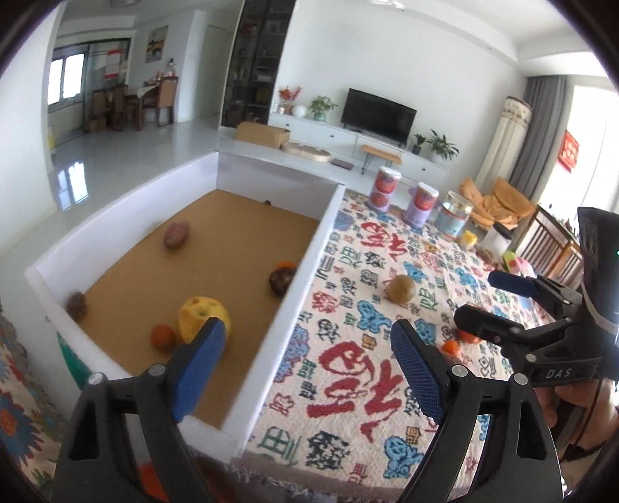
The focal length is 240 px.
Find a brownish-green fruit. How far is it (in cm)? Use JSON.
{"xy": [402, 288], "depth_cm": 35.9}
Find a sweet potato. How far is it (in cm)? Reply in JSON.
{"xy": [175, 235], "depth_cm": 34.2}
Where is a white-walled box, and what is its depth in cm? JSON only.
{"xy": [310, 267], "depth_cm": 25.4}
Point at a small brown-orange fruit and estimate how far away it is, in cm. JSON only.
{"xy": [163, 337], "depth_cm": 22.0}
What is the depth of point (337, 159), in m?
2.778
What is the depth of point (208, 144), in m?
2.510
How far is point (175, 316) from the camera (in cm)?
26.9
